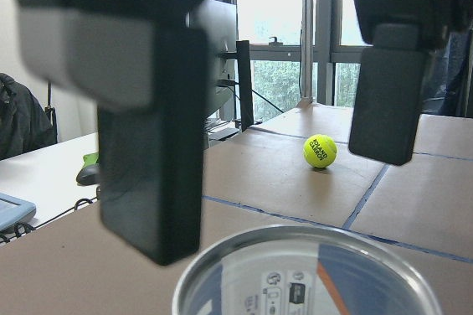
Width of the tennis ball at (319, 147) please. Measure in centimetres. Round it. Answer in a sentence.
The estimated width of the tennis ball at (319, 147) is 7 cm.
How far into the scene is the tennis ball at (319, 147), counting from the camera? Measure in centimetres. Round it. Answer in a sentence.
Looking through the camera, the tennis ball at (319, 147) is about 77 cm away.
